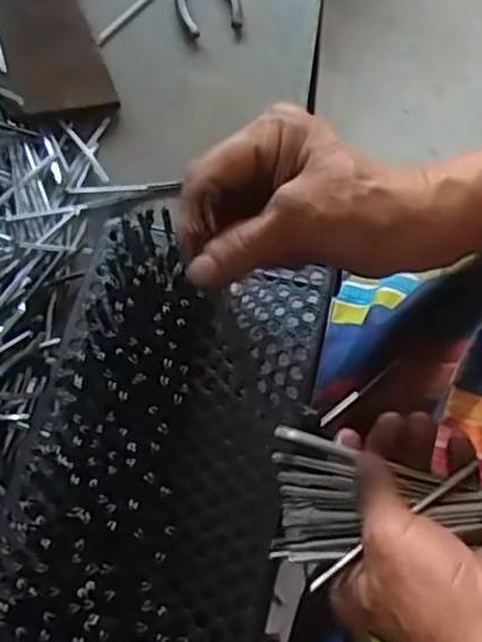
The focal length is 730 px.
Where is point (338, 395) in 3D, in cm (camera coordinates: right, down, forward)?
(6.3, 4.8, 47.5)

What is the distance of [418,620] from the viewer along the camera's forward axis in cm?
29.3

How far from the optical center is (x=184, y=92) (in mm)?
567

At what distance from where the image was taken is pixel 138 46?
579mm

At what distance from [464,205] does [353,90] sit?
885 mm

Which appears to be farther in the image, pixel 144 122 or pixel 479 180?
pixel 144 122

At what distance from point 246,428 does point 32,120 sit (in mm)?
305

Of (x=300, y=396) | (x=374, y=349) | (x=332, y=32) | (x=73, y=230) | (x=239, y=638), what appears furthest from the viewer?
(x=332, y=32)

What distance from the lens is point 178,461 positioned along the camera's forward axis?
1.305 feet

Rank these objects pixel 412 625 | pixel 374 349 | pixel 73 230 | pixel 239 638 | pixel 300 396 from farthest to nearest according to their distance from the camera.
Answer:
1. pixel 73 230
2. pixel 374 349
3. pixel 300 396
4. pixel 239 638
5. pixel 412 625

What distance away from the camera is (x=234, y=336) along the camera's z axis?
0.414 m

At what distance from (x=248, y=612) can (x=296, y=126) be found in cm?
23.4

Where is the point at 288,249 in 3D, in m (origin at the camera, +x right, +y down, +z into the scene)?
(0.021, -0.032, 0.320)

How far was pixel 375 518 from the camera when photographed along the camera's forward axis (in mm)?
325

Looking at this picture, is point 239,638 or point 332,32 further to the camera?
point 332,32

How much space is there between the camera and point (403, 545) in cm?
30.9

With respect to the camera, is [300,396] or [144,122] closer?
[300,396]

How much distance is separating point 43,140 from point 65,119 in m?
0.024

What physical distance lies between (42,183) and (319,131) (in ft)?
0.940

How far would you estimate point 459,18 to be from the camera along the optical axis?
114.4 centimetres

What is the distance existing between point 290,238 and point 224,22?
1.107ft

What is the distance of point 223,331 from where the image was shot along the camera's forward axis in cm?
41.5

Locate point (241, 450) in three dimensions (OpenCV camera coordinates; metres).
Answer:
(0.000, 0.069, 0.395)
